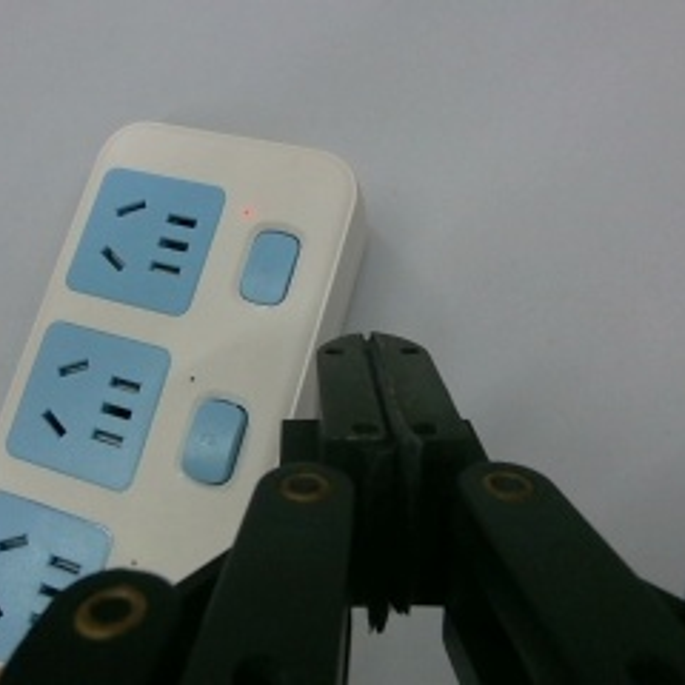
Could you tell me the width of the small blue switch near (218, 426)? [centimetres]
Around 1.2 centimeters
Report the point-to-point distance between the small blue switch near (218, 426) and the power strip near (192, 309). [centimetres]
Around 2.9 centimeters
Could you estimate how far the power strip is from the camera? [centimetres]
Around 14.6 centimeters
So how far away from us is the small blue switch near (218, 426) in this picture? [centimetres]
Around 13.6 centimeters
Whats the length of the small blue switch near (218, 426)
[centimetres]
Around 1.7 centimeters
